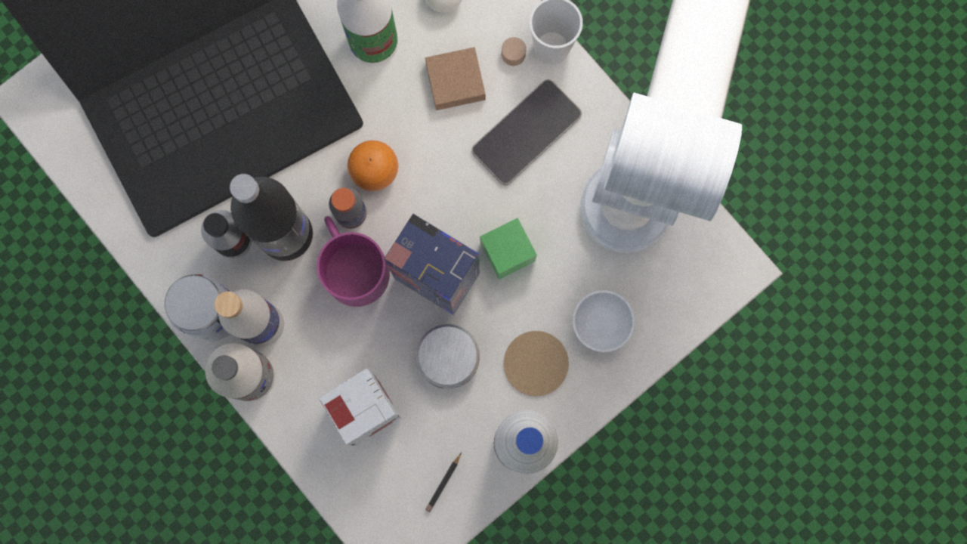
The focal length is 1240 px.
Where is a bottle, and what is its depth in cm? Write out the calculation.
Position in the image: (249, 317)
Edge pixels: (238, 337), (259, 295)
Apparent size = √((259 − 238)² + (337 − 295)²) = 47 px
Physical size ≈ 5.7 cm
Distance from the camera = focal length × physical size / apparent size = 1240 × 5.7 / 47 = 150.4 cm
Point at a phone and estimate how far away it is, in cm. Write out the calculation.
Position in the image: (526, 132)
Edge pixels: (486, 168), (566, 95)
Apparent size = √((566 − 486)² + (168 − 95)²) = 108 px
Physical size ≈ 15.2 cm
Distance from the camera = focal length × physical size / apparent size = 1240 × 15.2 / 108 = 174.5 cm
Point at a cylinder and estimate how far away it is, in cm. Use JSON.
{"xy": [514, 51], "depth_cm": 171.9}
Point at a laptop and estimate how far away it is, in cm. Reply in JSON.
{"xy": [193, 92], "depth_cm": 172.3}
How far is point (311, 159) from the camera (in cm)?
172.2
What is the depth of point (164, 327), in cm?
251.5
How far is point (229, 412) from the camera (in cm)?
249.0
